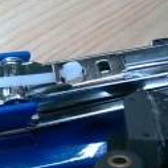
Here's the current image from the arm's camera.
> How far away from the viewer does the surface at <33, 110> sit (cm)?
That's 9.4 cm.
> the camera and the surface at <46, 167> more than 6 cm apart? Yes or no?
yes
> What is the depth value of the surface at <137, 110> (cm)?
Its depth is about 7.6 cm.
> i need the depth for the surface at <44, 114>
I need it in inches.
The depth is 4.1 in.
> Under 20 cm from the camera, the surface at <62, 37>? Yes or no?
yes
